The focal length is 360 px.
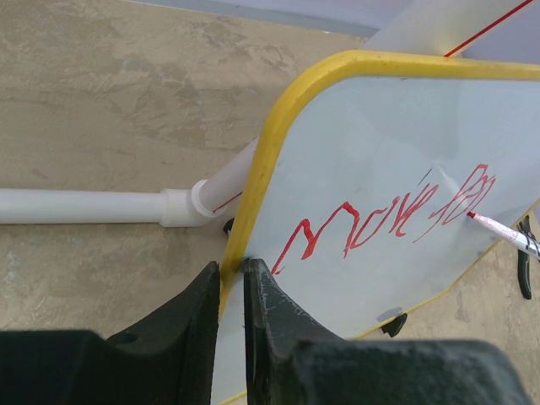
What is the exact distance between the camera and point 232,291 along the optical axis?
0.16 metres

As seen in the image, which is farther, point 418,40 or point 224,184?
point 224,184

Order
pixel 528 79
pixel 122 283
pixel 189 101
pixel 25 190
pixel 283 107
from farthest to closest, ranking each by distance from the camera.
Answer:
1. pixel 189 101
2. pixel 122 283
3. pixel 25 190
4. pixel 528 79
5. pixel 283 107

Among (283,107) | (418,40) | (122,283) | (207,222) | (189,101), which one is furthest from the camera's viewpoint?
(189,101)

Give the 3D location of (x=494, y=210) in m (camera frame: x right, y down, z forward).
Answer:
(0.180, 0.007, 0.296)

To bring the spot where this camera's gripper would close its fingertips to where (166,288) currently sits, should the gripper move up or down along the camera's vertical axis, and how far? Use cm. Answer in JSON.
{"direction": "down", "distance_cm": 4.8}

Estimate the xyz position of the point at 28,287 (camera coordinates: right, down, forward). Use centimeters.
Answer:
(-17.5, 6.1, 25.3)

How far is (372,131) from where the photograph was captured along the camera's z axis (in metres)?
0.13

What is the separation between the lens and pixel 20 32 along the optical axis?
309mm

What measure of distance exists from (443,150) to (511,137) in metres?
0.07

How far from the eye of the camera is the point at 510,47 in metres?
0.77

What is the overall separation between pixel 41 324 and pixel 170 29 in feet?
1.05

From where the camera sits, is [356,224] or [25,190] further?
[25,190]

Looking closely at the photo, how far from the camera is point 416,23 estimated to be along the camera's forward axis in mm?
136

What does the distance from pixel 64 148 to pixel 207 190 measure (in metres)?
0.13

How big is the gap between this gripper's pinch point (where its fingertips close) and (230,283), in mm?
9

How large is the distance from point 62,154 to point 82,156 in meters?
0.01

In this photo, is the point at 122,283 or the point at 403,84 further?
the point at 122,283

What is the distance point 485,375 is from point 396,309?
1.204ft

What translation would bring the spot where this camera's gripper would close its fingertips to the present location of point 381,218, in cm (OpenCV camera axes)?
(7.1, -1.7, 4.2)

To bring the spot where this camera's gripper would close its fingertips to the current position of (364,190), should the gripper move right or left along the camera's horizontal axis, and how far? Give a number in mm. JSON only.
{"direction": "right", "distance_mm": 54}

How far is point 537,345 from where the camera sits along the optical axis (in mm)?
582

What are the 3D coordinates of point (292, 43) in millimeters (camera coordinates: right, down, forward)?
(30, -218, 499)

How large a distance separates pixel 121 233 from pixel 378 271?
0.676ft

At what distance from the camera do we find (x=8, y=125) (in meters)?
0.28

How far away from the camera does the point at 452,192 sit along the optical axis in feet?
0.72

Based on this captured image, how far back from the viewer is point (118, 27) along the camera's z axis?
1.192 ft
